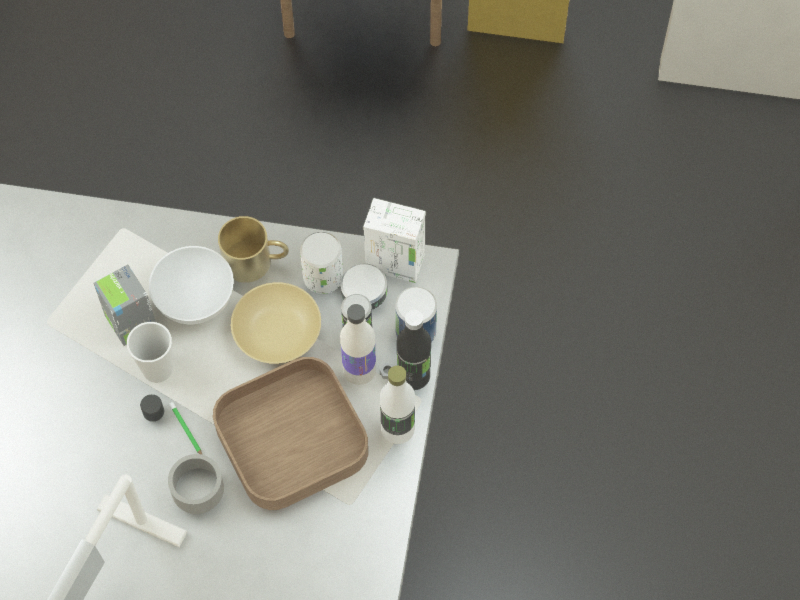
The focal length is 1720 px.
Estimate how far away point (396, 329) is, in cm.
308.4
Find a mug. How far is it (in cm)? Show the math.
Position in the image: (247, 248)
Edges: (225, 223), (267, 270)
Size in pixels = √((267 - 225)² + (270 - 223)²) = 63 px
Real size ≈ 11.5 cm
Depth = focal length · real size / size in pixels = 1720 · 11.5 / 63 = 314.0 cm
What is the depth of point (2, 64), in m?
4.418
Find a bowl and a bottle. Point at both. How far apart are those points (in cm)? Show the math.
Bowl: pixel (275, 322), depth ≈ 312.2 cm
Bottle: pixel (358, 347), depth ≈ 293.9 cm
Offset in the image plane ≈ 16.1 cm
Depth offset = 312.2 - 293.9 = 18.3 cm
Distance = √(offset in the image plane² + depth offset²) = √(16.1² + 18.3²) = 24.4 cm
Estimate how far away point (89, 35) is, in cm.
445.8
